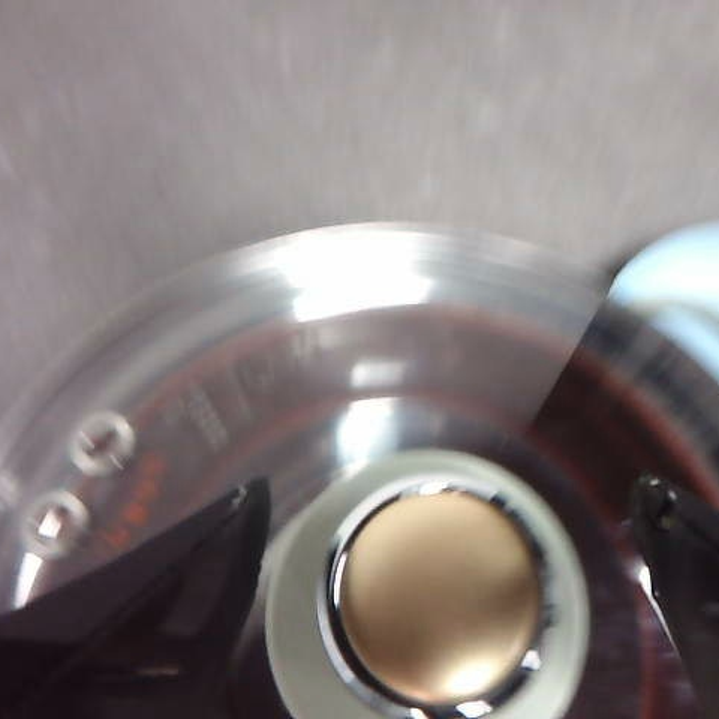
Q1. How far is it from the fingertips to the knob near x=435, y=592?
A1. Approx. 1.8 cm

